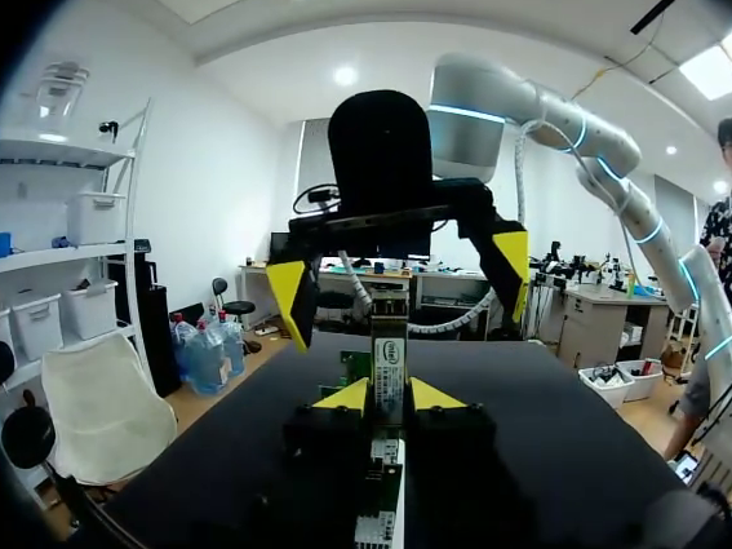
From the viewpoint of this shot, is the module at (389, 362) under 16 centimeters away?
Yep.
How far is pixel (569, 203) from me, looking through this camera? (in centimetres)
247 centimeters.
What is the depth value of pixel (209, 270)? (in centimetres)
228 centimeters.
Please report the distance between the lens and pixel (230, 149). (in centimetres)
233 centimeters.
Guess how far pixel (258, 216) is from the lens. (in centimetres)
301 centimeters.
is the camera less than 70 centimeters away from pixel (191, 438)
Yep.
